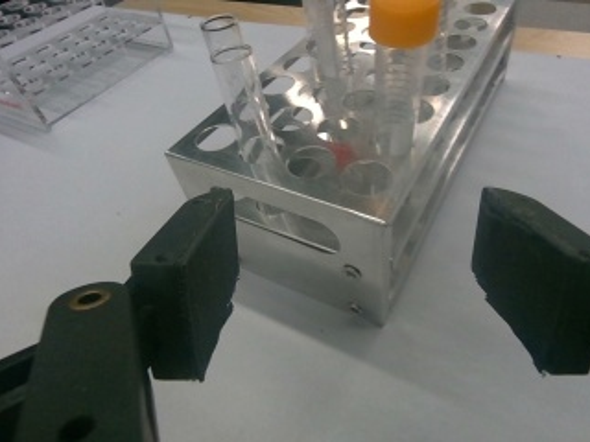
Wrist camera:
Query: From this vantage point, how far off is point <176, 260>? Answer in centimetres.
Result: 7.2 cm.
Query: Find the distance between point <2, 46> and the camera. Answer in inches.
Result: 11.9 in.
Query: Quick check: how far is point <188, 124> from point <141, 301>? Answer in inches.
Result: 10.7 in.
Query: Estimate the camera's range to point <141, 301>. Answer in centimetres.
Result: 7.4 cm.
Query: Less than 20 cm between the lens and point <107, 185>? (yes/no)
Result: No.
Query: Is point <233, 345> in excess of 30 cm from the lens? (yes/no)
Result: No.
